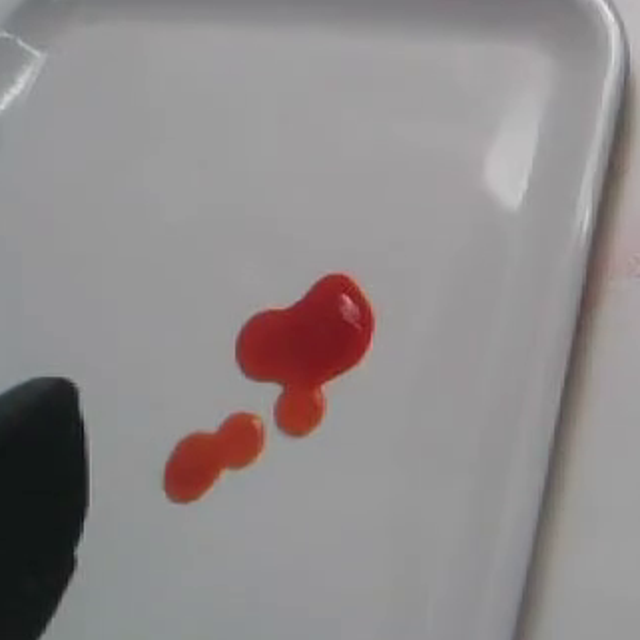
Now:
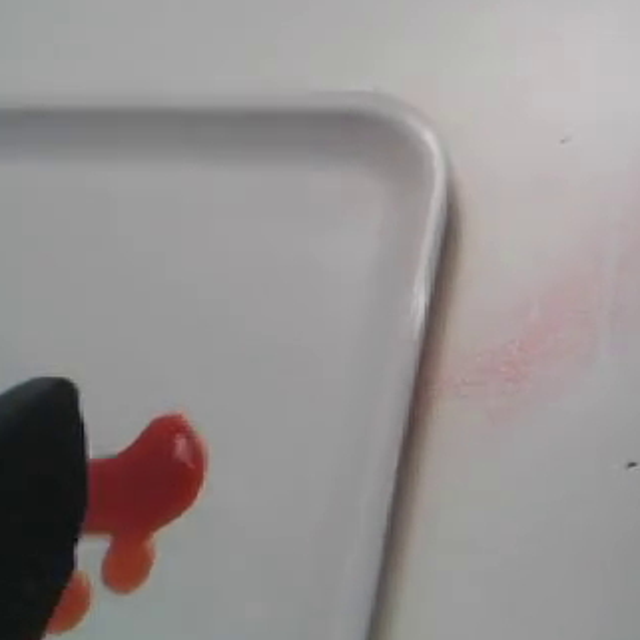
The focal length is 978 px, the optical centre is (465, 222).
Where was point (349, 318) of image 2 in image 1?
[519, 190]
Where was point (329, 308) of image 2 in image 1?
[498, 179]
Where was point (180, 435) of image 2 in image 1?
[347, 295]
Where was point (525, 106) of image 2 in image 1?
out of view
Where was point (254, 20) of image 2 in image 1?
out of view
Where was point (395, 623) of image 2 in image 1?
[564, 490]
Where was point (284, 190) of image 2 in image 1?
[451, 59]
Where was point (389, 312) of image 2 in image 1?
[563, 185]
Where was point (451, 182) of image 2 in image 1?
[629, 55]
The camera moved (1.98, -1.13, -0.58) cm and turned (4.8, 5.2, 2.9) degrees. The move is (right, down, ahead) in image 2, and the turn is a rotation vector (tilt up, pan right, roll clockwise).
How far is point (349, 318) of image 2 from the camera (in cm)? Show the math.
Match in image 1: (519, 190)
Lens distortion: small
With the camera's turn undone = (519, 190) rotated by (-4.8, -5.2, -2.9) degrees = (431, 272)
Parallax in x = 431 - 349 = 82 px
Pixels from centre = 431 - 465 = -34 px
Depth = (focal length * move right - pixels from centre * move ahead) / parallax = (978 * 1.98 - (-34) * (-0.58)) / 82 = (1936.44 - 19.72) / 82 = 1916.72 / 82 = 23.4 cm
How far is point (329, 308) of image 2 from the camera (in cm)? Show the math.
Match in image 1: (498, 179)
Lens distortion: small
With the camera's turn undone = (498, 179) rotated by (-4.8, -5.2, -2.9) degrees = (409, 262)
Parallax in x = 409 - 329 = 80 px
Pixels from centre = 409 - 465 = -56 px
Depth = (focal length * move right - pixels from centre * move ahead) / parallax = (978 * 1.98 - (-56) * (-0.58)) / 80 = (1936.44 - 32.48) / 80 = 1903.96 / 80 = 23.8 cm
